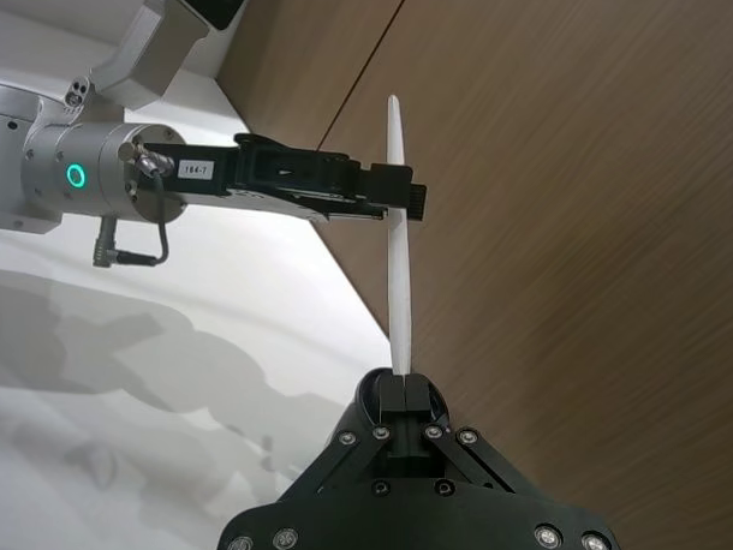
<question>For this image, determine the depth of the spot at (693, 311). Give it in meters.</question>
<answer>Around 0.395 m.</answer>
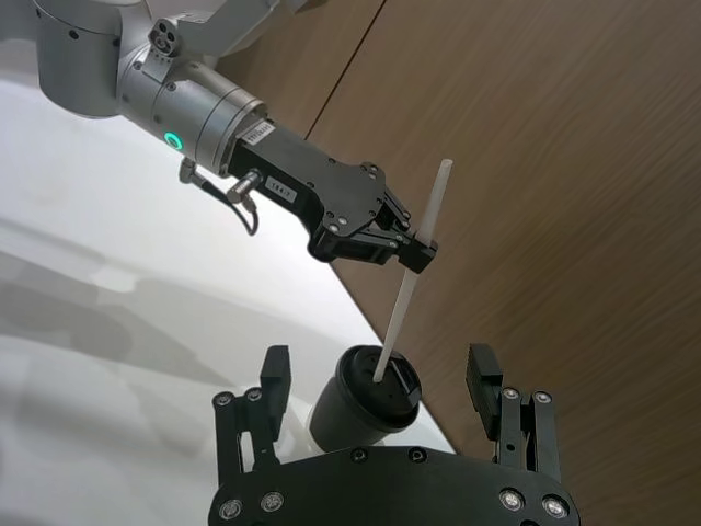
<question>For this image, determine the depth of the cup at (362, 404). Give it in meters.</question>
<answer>Around 0.370 m.</answer>
